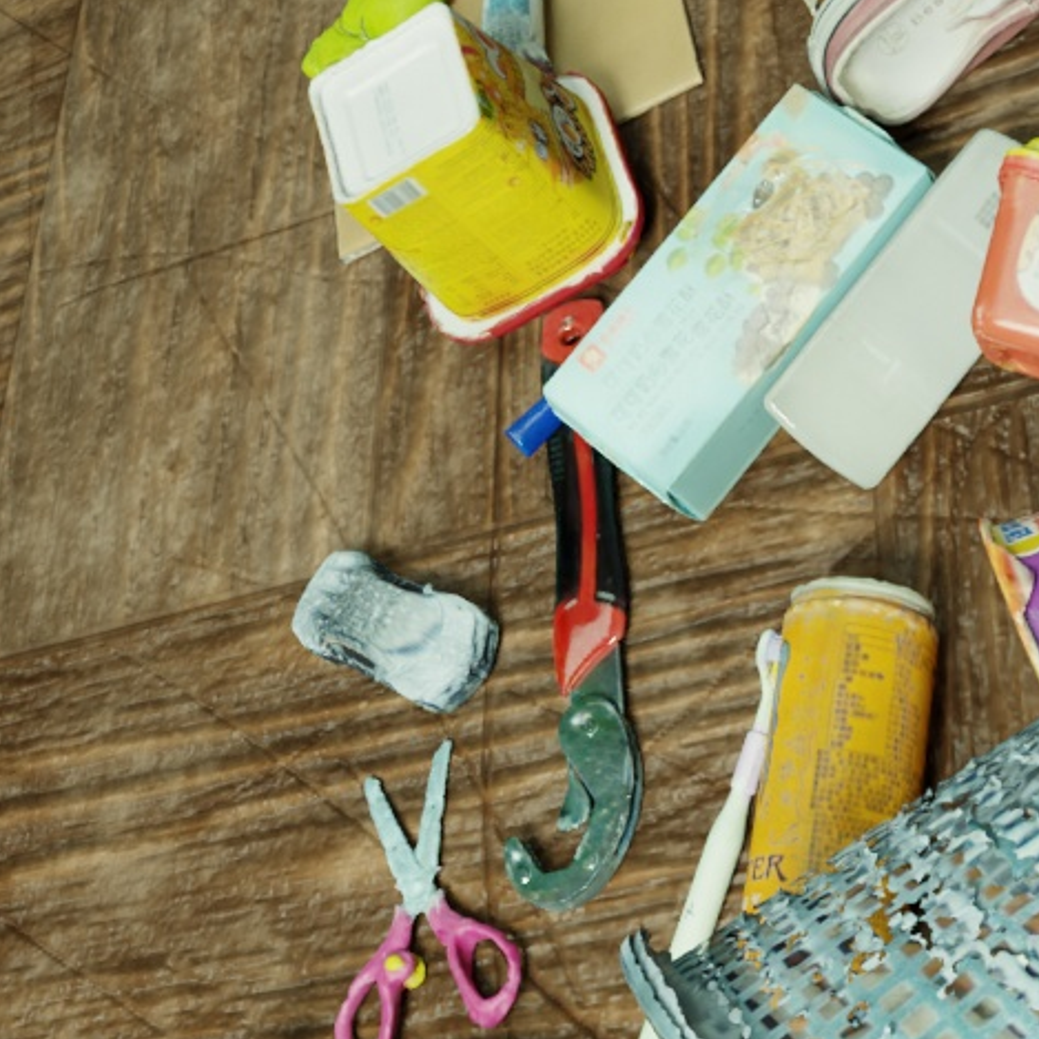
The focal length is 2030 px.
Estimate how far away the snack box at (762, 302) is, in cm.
84.4
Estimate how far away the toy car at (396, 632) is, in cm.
87.2
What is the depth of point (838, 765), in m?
0.692
